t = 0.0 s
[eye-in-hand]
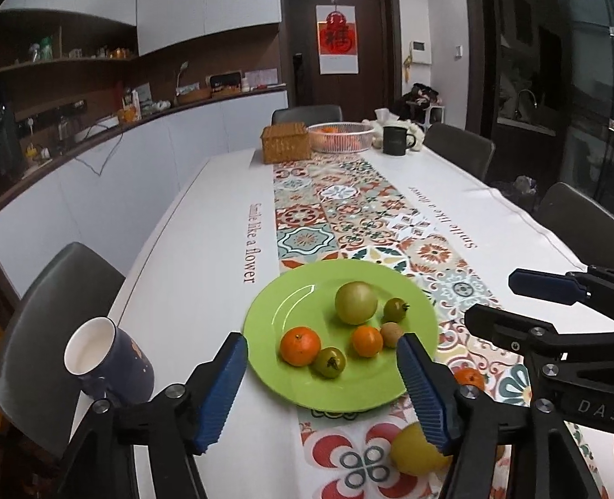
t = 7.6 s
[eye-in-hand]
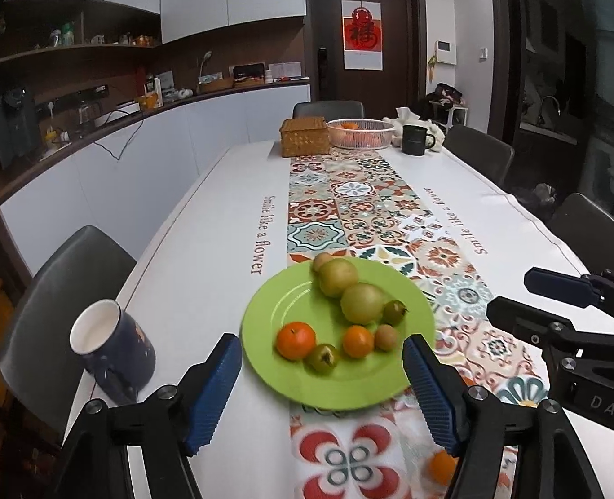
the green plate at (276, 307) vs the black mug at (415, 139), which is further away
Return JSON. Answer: {"answer": "black mug"}
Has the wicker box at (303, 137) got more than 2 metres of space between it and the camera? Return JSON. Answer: {"answer": false}
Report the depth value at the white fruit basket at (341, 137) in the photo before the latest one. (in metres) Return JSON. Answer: {"answer_m": 0.88}
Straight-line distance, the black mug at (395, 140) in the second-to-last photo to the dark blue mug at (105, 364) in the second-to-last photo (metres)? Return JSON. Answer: {"answer_m": 0.95}
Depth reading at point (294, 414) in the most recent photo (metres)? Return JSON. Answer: {"answer_m": 0.23}
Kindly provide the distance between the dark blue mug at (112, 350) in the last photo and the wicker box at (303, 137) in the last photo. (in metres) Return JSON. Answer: {"answer_m": 0.80}
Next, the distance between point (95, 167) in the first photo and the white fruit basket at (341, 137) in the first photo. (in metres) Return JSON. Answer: {"answer_m": 1.02}
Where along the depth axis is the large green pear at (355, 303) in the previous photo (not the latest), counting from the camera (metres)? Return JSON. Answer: {"answer_m": 0.29}
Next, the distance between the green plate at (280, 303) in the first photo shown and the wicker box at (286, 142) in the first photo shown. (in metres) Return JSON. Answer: {"answer_m": 0.66}
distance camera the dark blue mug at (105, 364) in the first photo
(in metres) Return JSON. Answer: {"answer_m": 0.19}
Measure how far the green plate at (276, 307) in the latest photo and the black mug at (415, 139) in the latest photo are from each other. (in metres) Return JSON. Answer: {"answer_m": 0.78}
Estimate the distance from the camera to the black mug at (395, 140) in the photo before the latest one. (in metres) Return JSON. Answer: {"answer_m": 0.86}
